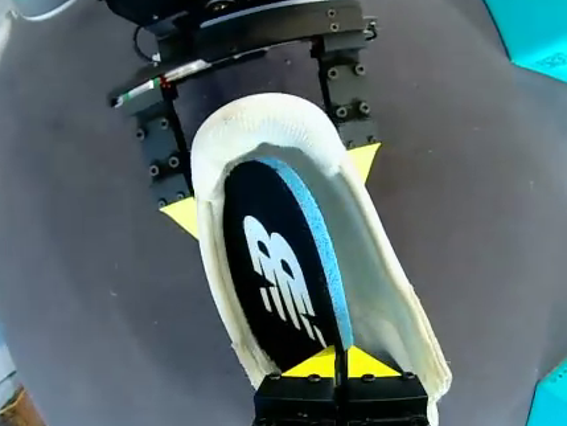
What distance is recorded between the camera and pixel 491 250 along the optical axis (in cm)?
19.5

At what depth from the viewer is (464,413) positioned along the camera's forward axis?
0.19 metres

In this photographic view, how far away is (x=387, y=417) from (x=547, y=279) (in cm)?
29.5

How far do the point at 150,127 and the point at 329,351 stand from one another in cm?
13.1

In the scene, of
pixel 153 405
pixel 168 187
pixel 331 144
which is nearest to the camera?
pixel 331 144

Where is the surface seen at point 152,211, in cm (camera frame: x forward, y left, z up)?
(18.6, 9.5, 0.4)

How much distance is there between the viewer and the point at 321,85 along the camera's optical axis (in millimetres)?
131

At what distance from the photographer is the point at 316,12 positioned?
0.10 metres

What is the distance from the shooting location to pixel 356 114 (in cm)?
13.0

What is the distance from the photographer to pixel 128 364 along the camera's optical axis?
18.3 centimetres

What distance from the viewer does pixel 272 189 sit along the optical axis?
0.338ft

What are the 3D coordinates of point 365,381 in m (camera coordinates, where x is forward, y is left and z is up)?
(0.075, -0.025, -0.054)

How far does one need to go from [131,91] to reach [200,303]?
5.62 inches

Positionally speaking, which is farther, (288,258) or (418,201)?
(418,201)

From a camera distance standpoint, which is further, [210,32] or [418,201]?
[418,201]

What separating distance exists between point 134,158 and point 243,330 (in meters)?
0.15

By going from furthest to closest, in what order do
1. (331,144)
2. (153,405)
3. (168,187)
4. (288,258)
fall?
(153,405) > (168,187) > (288,258) > (331,144)

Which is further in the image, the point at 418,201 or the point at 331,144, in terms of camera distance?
the point at 418,201

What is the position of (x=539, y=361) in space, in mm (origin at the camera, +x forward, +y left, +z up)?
(197, -312, -183)

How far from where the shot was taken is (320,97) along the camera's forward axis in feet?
0.62

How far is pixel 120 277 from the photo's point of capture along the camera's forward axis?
18.4 centimetres

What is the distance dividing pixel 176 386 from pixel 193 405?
0.071 ft

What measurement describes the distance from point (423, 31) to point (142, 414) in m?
0.43
